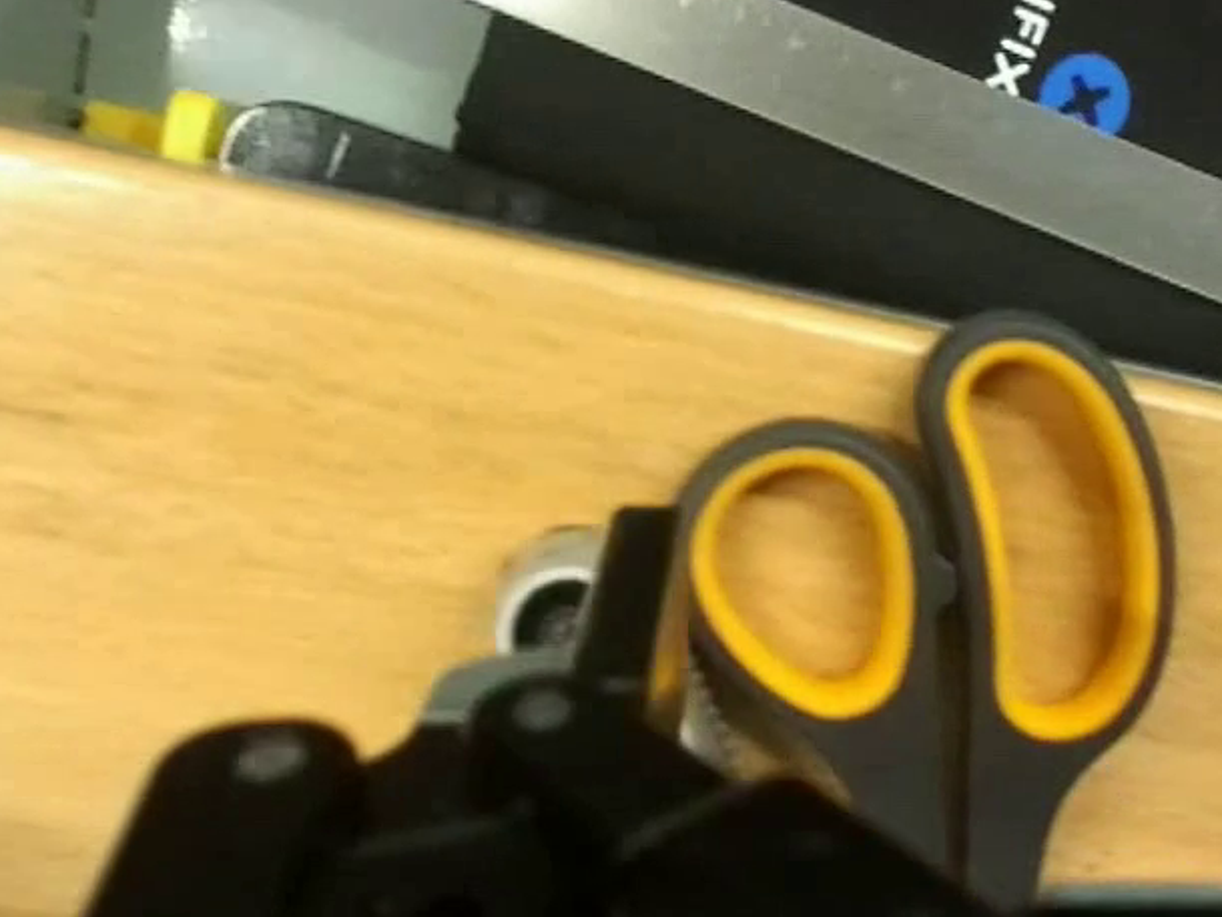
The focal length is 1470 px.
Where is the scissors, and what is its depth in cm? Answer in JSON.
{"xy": [954, 755], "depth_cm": 22.9}
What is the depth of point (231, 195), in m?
0.212
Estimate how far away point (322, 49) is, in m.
0.357
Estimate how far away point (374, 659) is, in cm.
22.9
